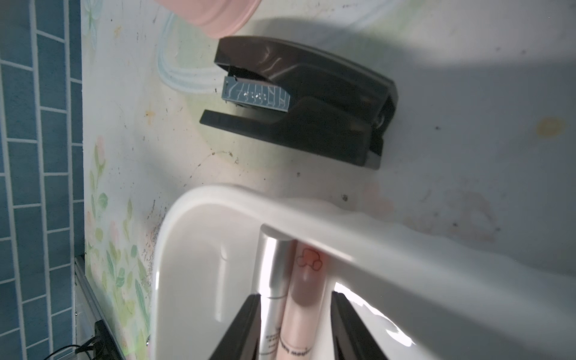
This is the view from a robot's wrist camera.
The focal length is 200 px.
Best lateral move for the gripper to line up with the black stapler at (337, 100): right.
The silver lipstick is the target; the vertical direction the black stapler needs to travel in the image is down.
